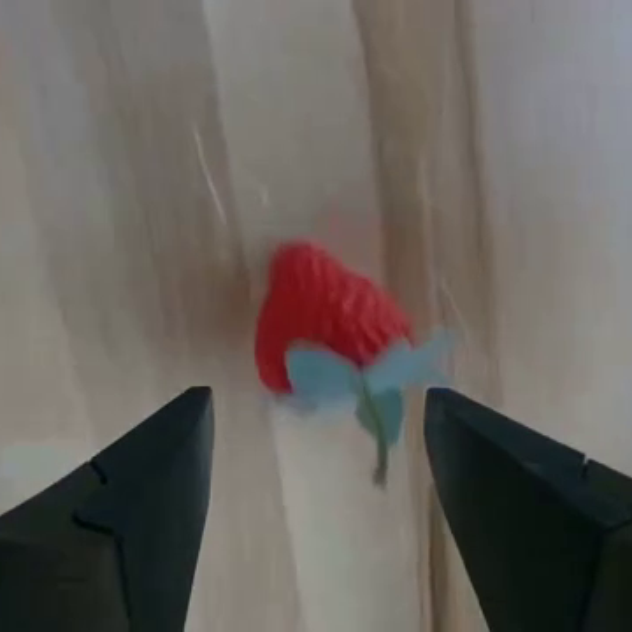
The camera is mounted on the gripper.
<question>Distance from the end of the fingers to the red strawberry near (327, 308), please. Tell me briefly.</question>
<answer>Measured from the fingertips, the red strawberry near (327, 308) is 24 mm away.</answer>
